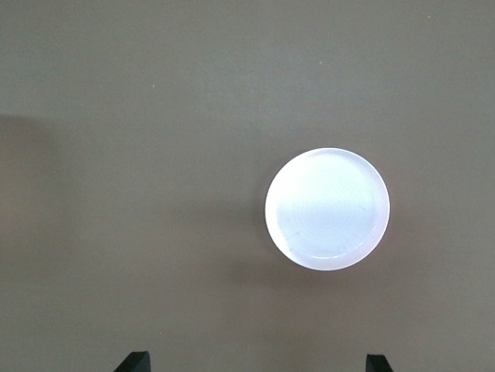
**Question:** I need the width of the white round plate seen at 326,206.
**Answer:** 18.4 cm

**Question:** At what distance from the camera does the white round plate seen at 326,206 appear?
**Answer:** 55.5 cm

